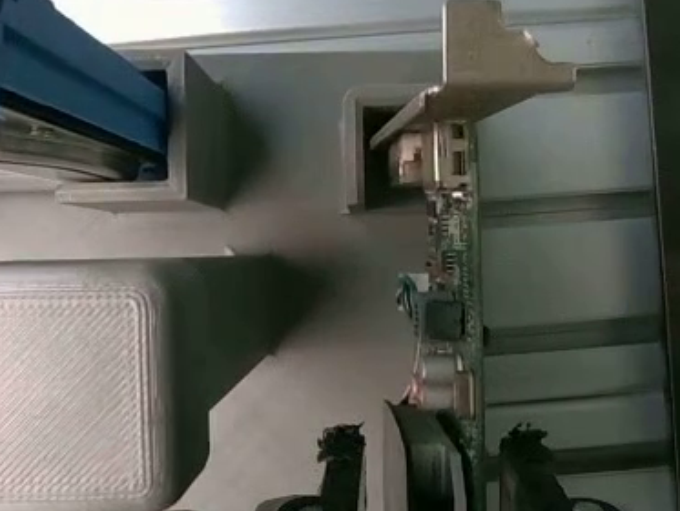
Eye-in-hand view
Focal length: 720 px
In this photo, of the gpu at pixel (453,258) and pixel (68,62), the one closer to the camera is pixel (68,62).
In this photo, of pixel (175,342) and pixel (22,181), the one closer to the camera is pixel (175,342).
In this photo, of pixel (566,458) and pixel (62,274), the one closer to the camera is pixel (62,274).
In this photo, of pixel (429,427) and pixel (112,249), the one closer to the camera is pixel (429,427).
